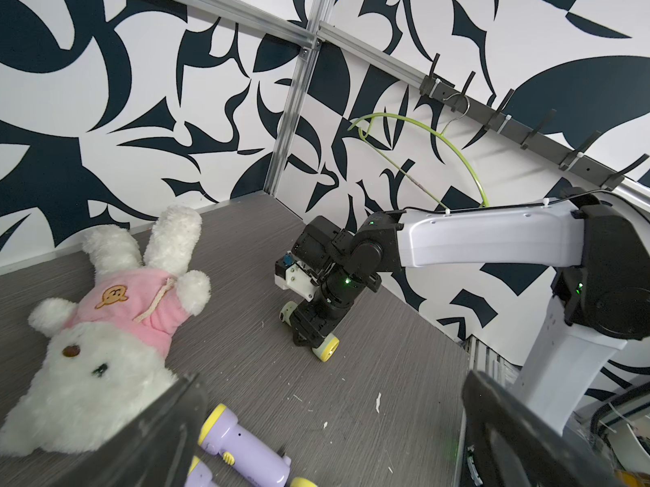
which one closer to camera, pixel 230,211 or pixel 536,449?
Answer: Going with pixel 536,449.
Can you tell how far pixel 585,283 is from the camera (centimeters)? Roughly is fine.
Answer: Approximately 26 cm.
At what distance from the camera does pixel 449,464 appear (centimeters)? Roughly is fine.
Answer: Somewhere near 47 cm.
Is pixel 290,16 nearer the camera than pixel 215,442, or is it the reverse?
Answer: Pixel 215,442 sits closer.
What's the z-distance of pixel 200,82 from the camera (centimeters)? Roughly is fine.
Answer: Somewhere near 54 cm.
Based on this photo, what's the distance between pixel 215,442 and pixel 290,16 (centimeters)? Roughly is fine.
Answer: The distance is about 76 cm.
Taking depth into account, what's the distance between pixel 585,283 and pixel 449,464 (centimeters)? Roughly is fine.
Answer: It comes to 38 cm.
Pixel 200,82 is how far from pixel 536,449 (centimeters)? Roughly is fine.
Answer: 66 cm or so.
